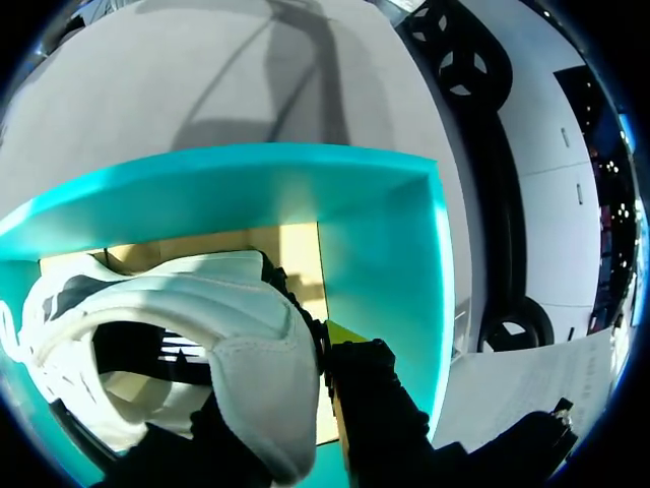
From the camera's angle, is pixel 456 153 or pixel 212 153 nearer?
pixel 212 153

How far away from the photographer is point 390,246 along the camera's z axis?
0.348ft

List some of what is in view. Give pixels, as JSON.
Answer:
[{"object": "shoe", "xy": [235, 325]}]

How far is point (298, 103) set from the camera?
0.681ft

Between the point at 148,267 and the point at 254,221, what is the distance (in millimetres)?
112

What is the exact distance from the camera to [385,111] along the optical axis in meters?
0.252

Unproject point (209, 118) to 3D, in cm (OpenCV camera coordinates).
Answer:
(-11.1, -12.8, 17.3)

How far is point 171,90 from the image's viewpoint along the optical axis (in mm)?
155

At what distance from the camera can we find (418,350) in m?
0.090

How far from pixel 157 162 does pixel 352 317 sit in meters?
0.153

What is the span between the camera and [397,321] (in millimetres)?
106

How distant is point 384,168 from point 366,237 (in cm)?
6.2

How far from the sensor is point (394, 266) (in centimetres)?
10.5

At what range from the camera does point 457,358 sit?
0.946ft

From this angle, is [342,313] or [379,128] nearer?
[342,313]

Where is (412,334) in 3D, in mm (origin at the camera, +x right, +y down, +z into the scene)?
(48, 46, 94)

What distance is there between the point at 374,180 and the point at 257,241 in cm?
12.9

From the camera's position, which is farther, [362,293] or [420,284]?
[362,293]
